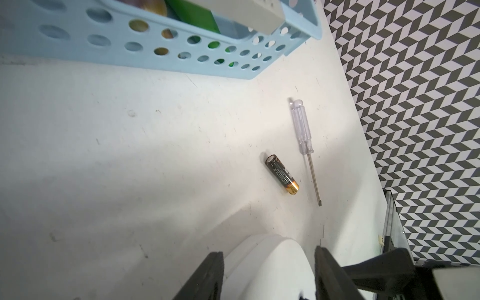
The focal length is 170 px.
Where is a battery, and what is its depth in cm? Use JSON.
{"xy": [274, 164], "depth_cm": 18.6}
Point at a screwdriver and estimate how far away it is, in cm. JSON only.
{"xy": [302, 129], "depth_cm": 24.7}
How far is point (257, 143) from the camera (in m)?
0.184
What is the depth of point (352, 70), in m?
0.545
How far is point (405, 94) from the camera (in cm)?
48.8
